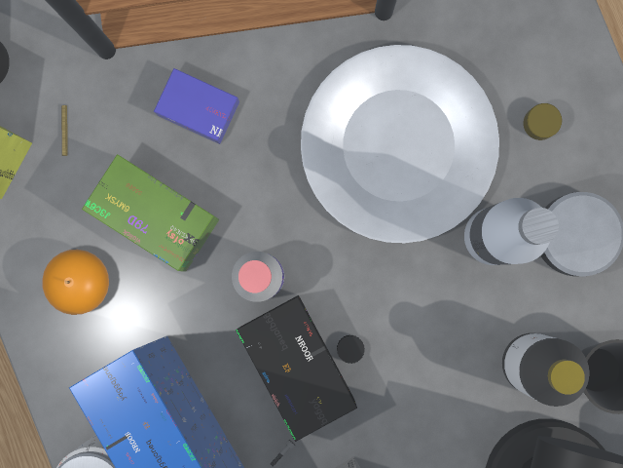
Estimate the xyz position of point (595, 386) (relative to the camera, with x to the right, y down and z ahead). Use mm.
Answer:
(291, 156, 1095)

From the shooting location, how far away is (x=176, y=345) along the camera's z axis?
1101 millimetres

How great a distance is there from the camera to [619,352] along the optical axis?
1.074m

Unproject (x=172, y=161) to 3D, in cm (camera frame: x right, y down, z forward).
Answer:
(-14.4, -7.5, 110.9)

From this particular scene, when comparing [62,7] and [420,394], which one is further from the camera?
[420,394]

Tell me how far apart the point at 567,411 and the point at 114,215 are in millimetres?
500

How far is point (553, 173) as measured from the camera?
3.634ft

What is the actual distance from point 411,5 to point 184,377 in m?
0.448

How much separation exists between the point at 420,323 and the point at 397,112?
0.219 m

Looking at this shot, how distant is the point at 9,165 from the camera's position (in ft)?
3.524

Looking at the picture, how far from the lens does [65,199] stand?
1.107 m

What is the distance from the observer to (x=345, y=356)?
3.568 ft

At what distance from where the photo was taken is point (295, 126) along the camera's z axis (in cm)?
111.0

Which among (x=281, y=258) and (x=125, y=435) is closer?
(x=125, y=435)

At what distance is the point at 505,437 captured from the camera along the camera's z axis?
3.548 feet

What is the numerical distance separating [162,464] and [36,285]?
11.94 inches

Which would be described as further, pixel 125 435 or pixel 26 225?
pixel 26 225
